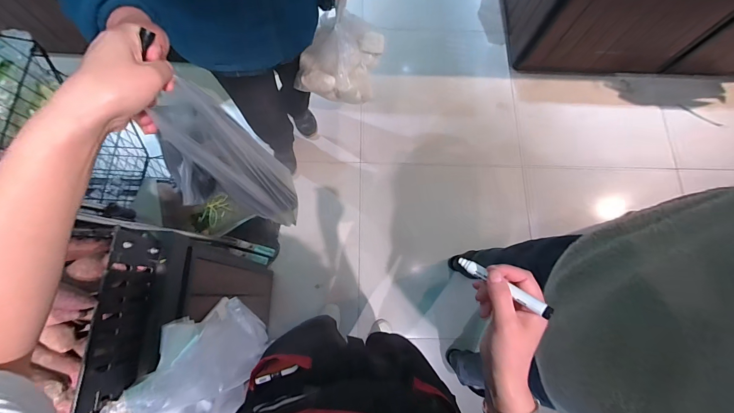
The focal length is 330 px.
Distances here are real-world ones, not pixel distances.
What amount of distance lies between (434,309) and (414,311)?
9.1 centimetres

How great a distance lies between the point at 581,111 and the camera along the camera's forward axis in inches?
68.80

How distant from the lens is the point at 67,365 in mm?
487

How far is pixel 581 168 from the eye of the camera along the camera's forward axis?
1657 millimetres

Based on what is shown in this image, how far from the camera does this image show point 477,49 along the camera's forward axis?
1.721 meters

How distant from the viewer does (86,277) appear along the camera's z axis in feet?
1.640

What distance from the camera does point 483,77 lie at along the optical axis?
166.5cm

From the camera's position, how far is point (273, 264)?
1408 millimetres

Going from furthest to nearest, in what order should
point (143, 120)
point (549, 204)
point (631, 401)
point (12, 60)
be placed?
1. point (549, 204)
2. point (12, 60)
3. point (631, 401)
4. point (143, 120)

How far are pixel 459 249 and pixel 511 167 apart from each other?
1.556 ft

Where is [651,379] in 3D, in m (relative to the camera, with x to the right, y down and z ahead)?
(0.348, 0.212, 0.398)

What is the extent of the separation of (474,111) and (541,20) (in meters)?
0.471

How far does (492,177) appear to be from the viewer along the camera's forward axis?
63.00 inches

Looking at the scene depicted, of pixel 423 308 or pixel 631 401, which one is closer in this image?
pixel 631 401

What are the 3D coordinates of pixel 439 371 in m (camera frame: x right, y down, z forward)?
(0.299, 0.682, 1.347)

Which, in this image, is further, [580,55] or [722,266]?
[580,55]

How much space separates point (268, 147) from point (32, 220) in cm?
129.6

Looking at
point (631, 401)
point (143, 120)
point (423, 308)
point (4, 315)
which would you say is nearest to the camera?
point (4, 315)

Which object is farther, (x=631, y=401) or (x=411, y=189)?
(x=411, y=189)

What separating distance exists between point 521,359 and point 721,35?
235.8 centimetres

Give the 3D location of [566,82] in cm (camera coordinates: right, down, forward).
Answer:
(104.7, -65.0, 171.1)

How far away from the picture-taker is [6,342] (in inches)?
9.63

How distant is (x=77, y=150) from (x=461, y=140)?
1569 mm
